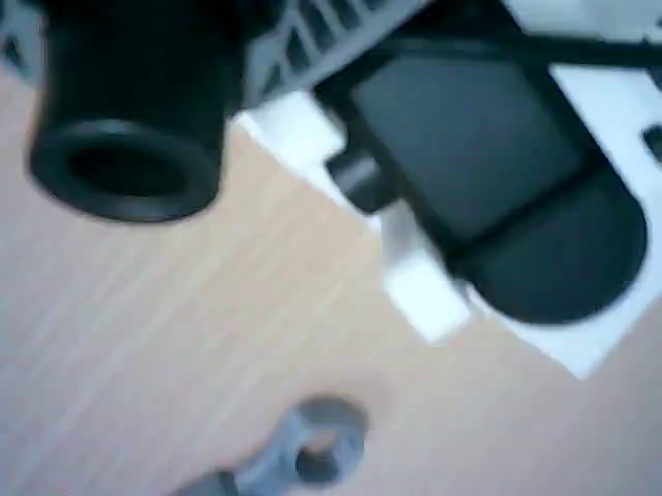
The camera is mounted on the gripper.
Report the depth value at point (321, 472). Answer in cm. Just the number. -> 25.4
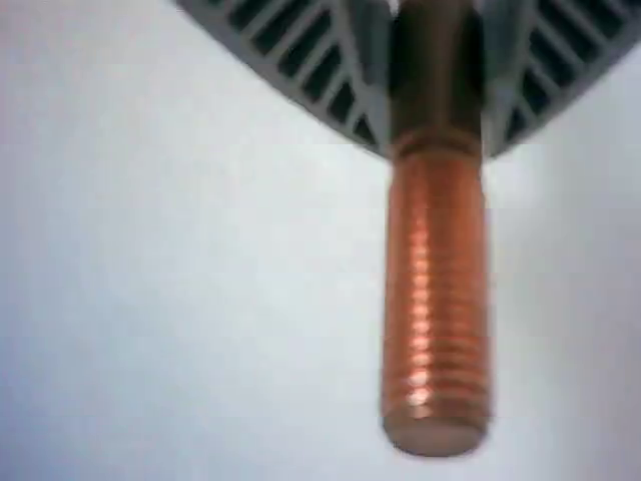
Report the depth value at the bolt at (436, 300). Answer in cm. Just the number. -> 7.1
